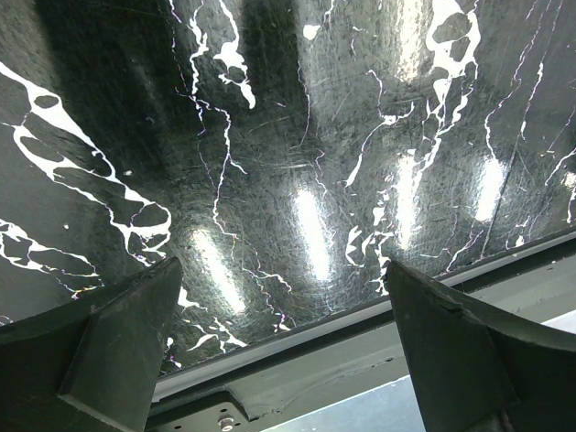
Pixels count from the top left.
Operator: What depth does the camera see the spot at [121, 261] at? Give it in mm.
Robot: The spot at [121, 261] sits about 179 millimeters away.
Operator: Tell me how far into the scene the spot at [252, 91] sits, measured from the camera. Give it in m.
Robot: Close to 0.14 meters.
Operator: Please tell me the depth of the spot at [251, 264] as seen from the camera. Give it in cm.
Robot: It's 21 centimeters away.
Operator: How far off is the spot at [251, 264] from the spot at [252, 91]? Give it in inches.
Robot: Roughly 4 inches in a straight line.
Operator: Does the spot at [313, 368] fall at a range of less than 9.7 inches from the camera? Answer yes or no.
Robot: No
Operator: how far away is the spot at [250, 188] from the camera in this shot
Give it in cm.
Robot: Roughly 17 centimeters from the viewpoint.
